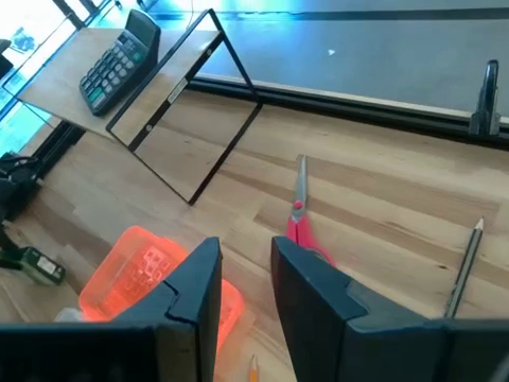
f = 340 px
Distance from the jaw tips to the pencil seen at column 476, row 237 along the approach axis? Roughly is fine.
20 cm
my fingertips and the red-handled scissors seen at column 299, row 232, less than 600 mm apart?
Yes
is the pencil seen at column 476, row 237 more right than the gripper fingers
Yes
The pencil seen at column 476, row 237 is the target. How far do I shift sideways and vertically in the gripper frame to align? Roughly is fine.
Right 24 cm / down 10 cm
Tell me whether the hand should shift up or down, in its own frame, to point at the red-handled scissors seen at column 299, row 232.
Down
